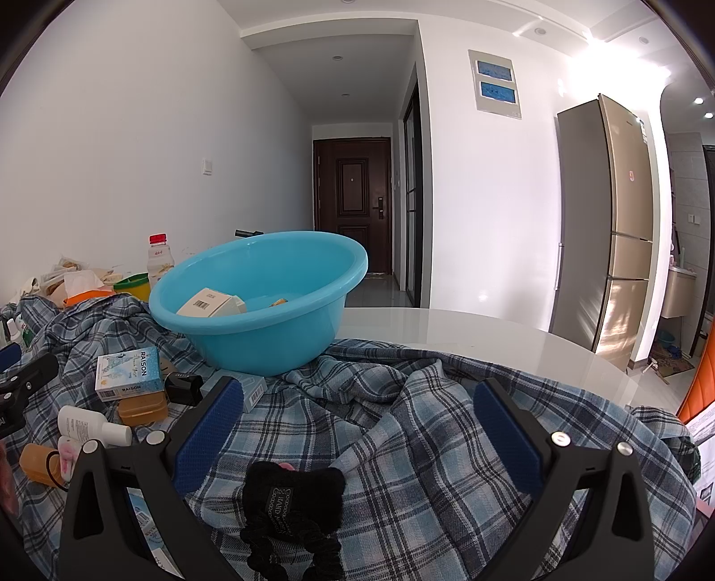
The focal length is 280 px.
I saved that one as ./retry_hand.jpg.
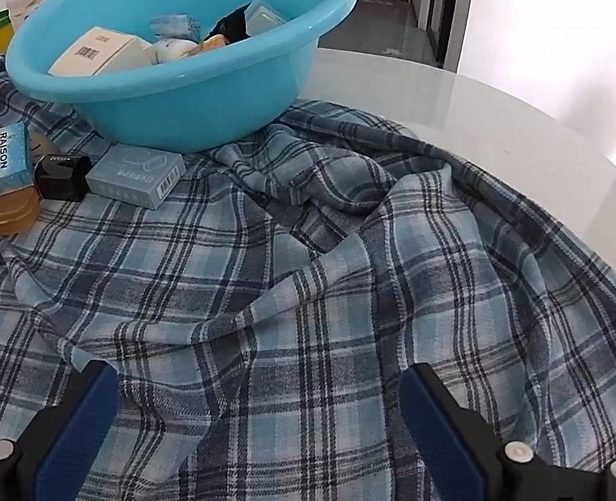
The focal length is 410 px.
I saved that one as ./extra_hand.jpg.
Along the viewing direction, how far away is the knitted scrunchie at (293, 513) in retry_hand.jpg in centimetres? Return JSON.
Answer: {"value_cm": 11.5}
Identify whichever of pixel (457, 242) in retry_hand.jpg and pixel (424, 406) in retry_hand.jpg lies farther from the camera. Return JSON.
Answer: {"value": "pixel (457, 242) in retry_hand.jpg"}
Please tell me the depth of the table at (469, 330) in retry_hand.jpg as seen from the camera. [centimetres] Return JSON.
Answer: {"value_cm": 45.6}
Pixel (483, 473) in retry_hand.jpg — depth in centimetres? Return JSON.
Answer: {"value_cm": 16.4}
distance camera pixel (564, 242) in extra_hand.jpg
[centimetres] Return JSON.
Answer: {"value_cm": 22.6}
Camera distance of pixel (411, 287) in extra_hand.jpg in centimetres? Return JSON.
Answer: {"value_cm": 22.6}
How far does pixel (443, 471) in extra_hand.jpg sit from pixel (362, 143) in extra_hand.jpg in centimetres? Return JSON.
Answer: {"value_cm": 26.3}
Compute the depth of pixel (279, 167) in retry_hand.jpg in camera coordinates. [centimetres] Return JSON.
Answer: {"value_cm": 245.1}
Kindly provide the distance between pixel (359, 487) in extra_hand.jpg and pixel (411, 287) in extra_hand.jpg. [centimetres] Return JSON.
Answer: {"value_cm": 11.1}
